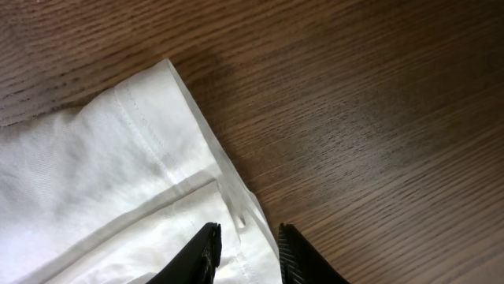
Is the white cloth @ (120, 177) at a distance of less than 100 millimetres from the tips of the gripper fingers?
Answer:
yes
